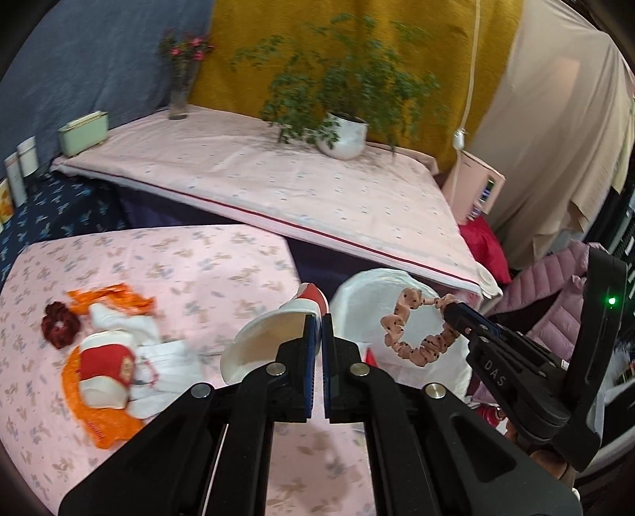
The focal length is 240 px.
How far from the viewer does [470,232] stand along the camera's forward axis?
0.756 metres

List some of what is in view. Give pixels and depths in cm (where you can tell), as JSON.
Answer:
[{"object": "paper cup", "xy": [269, 337], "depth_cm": 13.4}, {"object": "dark red scrunchie", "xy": [59, 323]}, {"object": "trash bin", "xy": [358, 311], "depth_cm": 45.0}]

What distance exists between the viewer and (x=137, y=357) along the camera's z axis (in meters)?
0.207

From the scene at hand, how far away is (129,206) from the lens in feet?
2.129

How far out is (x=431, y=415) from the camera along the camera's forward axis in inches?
2.20

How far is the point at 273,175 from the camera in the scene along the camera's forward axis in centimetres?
56.3

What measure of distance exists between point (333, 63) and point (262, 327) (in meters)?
0.737

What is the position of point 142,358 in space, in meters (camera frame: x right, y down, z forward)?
(-0.202, 0.115, 0.209)

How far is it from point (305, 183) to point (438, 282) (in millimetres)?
375

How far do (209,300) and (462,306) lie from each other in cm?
31.2

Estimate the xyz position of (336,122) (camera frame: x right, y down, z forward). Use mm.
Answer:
(54, -404, 651)

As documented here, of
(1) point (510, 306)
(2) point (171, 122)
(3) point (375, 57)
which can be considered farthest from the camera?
(2) point (171, 122)

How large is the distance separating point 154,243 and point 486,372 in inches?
18.61

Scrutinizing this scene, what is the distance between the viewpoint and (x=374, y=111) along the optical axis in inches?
22.00

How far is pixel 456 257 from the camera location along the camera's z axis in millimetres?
485

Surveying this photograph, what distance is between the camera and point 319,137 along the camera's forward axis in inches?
27.72

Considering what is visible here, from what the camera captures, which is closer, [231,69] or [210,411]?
[210,411]

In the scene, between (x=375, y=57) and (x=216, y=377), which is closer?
(x=216, y=377)
